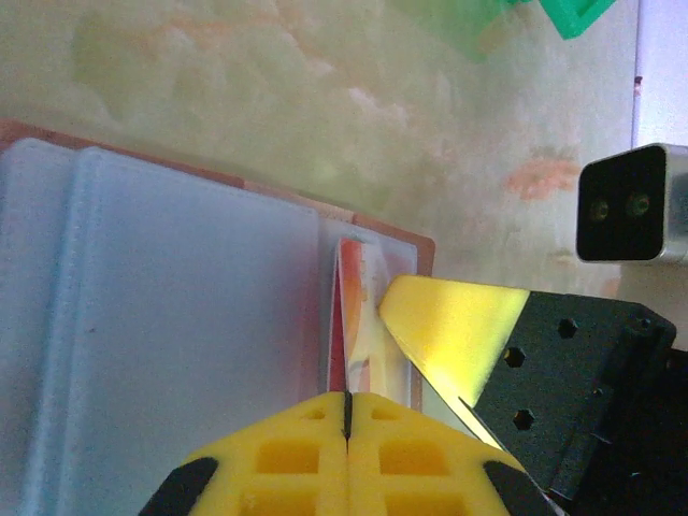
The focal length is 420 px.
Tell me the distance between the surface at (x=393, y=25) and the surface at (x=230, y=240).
roughly 11.0 cm
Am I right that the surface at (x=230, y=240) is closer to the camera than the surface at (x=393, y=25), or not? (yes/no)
yes
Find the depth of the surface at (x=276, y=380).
roughly 11.7 cm
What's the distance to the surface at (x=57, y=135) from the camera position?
roughly 8.0 cm
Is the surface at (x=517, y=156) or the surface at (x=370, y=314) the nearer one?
the surface at (x=370, y=314)
